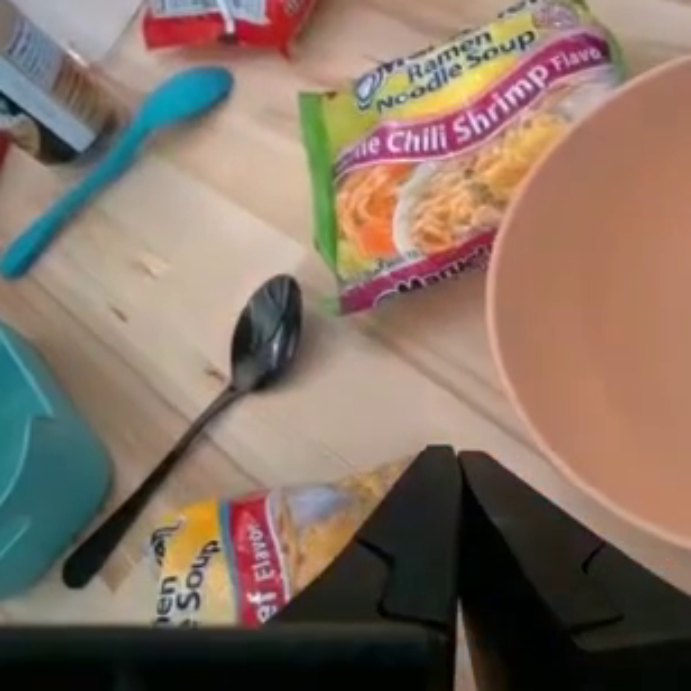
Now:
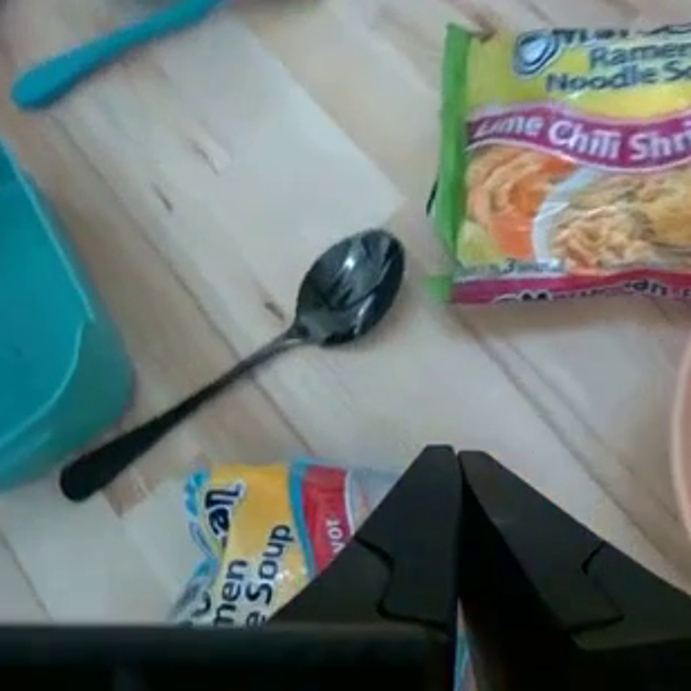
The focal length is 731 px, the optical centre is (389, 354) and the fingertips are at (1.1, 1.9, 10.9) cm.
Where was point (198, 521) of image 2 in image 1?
[151, 561]
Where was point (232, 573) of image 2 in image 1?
[165, 589]
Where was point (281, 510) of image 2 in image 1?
[211, 529]
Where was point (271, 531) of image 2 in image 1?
[201, 547]
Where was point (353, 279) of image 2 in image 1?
[260, 320]
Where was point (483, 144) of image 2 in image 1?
[342, 175]
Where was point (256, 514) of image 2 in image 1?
[191, 538]
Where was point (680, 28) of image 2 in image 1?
[476, 26]
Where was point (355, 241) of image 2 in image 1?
[262, 289]
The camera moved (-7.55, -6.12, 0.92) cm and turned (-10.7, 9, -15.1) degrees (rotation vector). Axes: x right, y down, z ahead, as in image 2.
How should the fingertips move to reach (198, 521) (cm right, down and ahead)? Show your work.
Same point in image 1: (151, 561)
Lens distortion: small
With the camera's turn undone = (151, 561) rotated by (10.7, -9, 15.1) degrees = (-5, 343)
Parallax in x = -5 - 198 = -203 px
Pixels from centre = -5 - 389 = -394 px
Depth = (focal length * move right - pixels from centre * move ahead) / parallax = (731 * (-7.55) - (-394) * 0.92) / (-203) = (-5519.05 - (-362.48)) / (-203) = -5156.57 / (-203) = 25.4 cm
Right of the camera = (x - centre x) * depth / focal length = (198 - 389) * 25.4 / 731 = -6.6 cm
Down from the camera = (y - centre y) * depth / focal length = (521 - 354) * 25.4 / 731 = 5.8 cm
From the fingertips = (right, down, depth) - fingertips = (-6.6, 5.8, 25.4) - (1.1, 1.9, 10.9) = (-7.7, 3.9, 14.5) cm
Between the fingers? no
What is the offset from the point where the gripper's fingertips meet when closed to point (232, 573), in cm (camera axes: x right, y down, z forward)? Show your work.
Same point in image 1: (165, 589)
Lens distortion: small
With the camera's turn undone = (165, 589) rotated by (10.7, -9, 15.1) degrees = (5, 374)
Parallax in x = 5 - 232 = -227 px
Pixels from centre = 5 - 389 = -384 px
Depth = (focal length * move right - pixels from centre * move ahead) / parallax = (731 * (-7.55) - (-384) * 0.92) / (-227) = (-5519.05 - (-353.28)) / (-227) = -5165.77 / (-227) = 22.8 cm
Right of the camera = (x - centre x) * depth / focal length = (232 - 389) * 22.8 / 731 = -4.9 cm
Down from the camera = (y - centre y) * depth / focal length = (573 - 354) * 22.8 / 731 = 6.8 cm
From the fingertips = (right, down, depth) - fingertips = (-4.9, 6.8, 22.8) - (1.1, 1.9, 10.9) = (-6.0, 4.9, 11.9) cm
Between the fingers? no
